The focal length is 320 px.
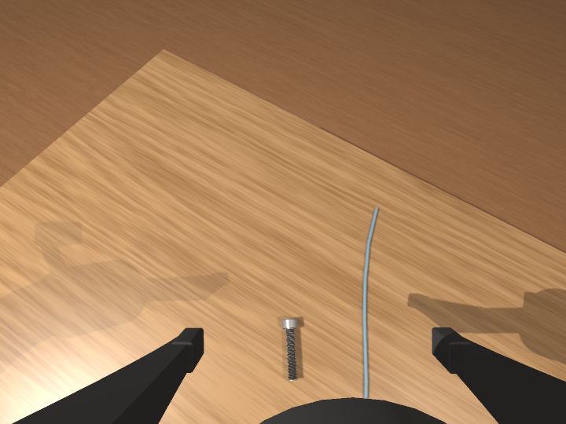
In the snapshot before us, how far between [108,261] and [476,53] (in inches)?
84.91

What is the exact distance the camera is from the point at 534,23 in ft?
6.348

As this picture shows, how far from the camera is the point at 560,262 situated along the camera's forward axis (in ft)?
1.483

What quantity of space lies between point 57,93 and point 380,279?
183.0 cm

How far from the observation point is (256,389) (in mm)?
372

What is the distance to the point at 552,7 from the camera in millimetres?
2011

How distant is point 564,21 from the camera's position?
1955 millimetres

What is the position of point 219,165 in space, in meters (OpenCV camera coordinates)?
(-0.100, -0.074, 0.501)

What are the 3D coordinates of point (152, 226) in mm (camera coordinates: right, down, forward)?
(-187, 21, 453)

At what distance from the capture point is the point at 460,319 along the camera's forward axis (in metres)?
0.414

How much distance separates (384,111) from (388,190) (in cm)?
125.5

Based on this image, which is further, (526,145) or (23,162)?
(526,145)

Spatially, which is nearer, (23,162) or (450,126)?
(23,162)

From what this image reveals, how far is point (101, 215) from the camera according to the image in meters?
0.458

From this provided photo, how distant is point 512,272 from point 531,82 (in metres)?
1.826

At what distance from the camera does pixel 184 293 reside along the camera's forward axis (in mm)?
416

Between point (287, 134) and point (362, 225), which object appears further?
point (287, 134)
